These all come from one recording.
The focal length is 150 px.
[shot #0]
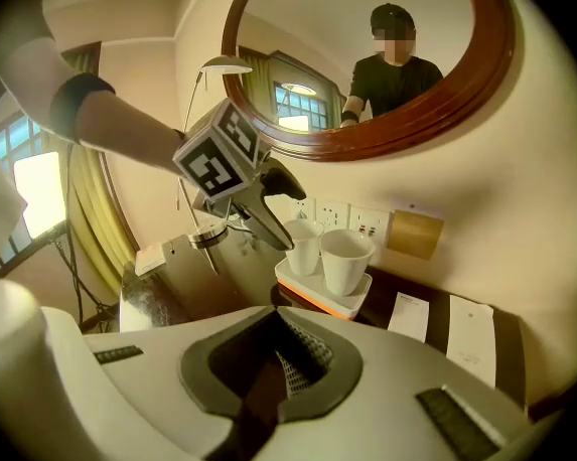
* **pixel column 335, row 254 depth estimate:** 26 centimetres
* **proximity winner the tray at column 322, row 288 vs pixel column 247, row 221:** pixel column 247, row 221
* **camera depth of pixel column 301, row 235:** 31 centimetres
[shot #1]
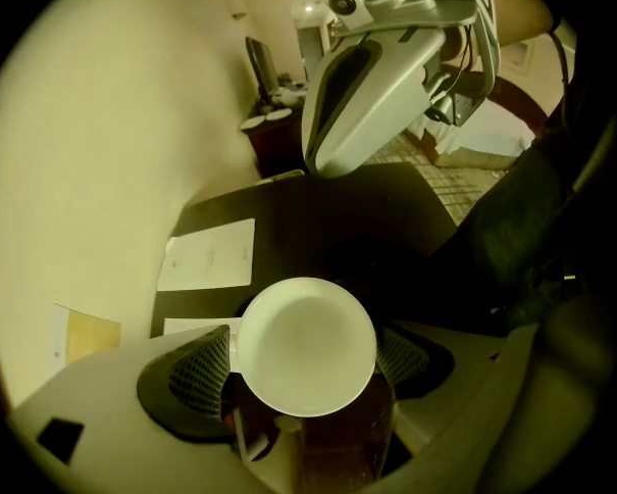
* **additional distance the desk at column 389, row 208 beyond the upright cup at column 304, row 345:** 12 centimetres
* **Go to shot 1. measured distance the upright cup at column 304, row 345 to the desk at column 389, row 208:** 22 centimetres
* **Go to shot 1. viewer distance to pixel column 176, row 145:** 29 centimetres
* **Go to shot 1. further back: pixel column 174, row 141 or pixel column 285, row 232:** pixel column 174, row 141
